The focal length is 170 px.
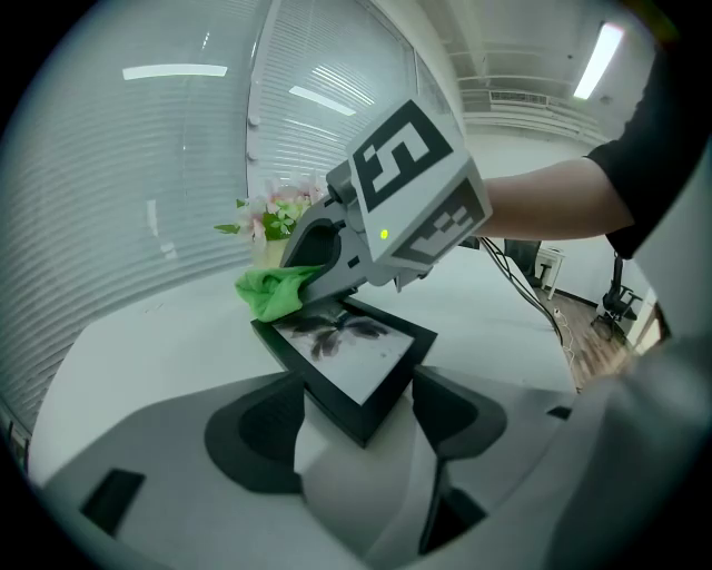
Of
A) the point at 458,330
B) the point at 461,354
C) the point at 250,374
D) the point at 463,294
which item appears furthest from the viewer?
the point at 463,294

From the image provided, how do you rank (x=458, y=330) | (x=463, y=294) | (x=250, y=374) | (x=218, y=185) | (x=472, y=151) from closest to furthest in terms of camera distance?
(x=250, y=374)
(x=458, y=330)
(x=463, y=294)
(x=218, y=185)
(x=472, y=151)

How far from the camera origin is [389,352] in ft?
0.429

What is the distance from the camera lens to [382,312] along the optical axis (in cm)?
17.9

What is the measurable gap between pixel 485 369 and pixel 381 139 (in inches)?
7.84

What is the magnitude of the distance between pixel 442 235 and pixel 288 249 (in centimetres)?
14.7

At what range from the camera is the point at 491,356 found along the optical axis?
125 millimetres

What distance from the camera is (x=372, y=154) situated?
0.326ft

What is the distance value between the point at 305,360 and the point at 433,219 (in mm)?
129

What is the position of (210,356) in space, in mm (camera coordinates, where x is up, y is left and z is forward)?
(-67, 135, 122)

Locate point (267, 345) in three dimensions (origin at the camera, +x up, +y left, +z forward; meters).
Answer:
(-0.052, 0.075, 0.130)

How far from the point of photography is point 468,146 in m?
1.909

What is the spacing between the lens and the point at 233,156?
0.295 metres

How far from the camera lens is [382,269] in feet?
0.409

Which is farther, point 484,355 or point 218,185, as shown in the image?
point 218,185

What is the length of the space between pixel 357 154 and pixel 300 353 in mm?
164

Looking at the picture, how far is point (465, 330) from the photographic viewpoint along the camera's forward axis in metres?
0.164

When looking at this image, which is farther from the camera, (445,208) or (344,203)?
(344,203)

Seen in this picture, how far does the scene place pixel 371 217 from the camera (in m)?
0.100

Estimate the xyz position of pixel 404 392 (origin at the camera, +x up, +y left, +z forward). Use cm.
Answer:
(-7.1, -3.3, 9.8)

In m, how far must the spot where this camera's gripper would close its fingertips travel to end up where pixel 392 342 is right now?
0.040

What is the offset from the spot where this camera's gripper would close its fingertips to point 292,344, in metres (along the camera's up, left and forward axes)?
(0.002, 0.063, 0.028)

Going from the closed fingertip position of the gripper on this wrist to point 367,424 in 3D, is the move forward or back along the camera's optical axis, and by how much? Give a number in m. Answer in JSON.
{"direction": "back", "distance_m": 0.033}

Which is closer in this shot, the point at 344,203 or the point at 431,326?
the point at 344,203

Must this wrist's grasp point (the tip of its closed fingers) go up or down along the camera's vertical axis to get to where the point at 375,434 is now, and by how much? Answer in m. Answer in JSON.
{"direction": "down", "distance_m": 0.035}

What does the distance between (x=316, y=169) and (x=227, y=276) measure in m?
0.416

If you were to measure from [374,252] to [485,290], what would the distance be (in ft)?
0.901
